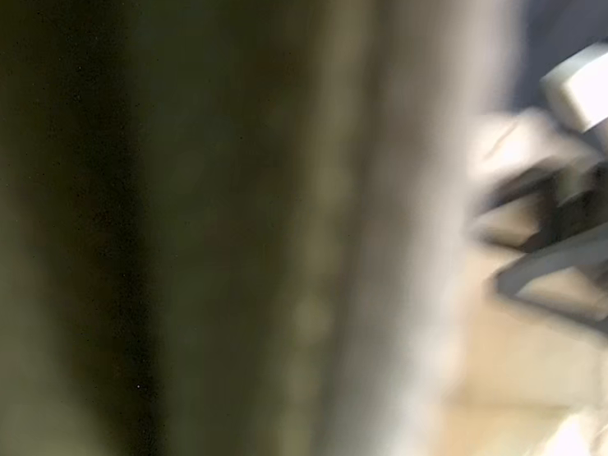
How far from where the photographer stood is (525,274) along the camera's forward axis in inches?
13.08

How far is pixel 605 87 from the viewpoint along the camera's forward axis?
332 mm

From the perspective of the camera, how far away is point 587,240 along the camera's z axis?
32.7 centimetres

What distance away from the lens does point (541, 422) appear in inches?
16.98

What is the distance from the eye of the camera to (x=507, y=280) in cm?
33.5
